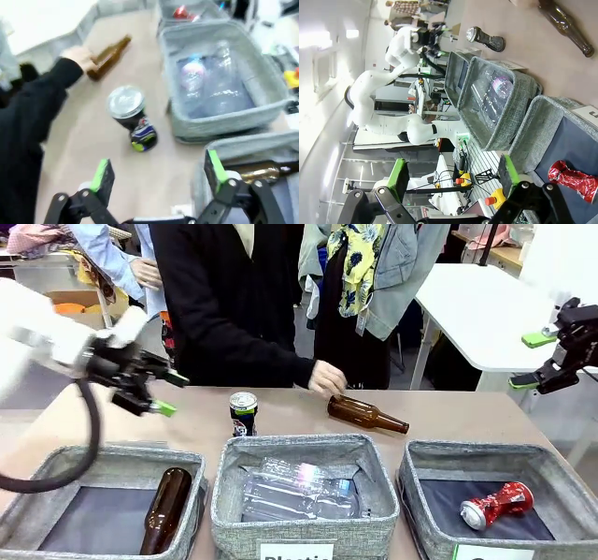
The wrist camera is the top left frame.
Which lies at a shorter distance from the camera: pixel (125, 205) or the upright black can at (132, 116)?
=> the upright black can at (132, 116)
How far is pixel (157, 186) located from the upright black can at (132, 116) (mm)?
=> approximately 143 millimeters
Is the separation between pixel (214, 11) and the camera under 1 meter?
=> yes
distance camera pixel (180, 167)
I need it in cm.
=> approximately 30.0 centimeters
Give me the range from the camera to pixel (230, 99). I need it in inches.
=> approximately 11.7 inches
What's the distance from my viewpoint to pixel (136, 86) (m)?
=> approximately 0.436 meters
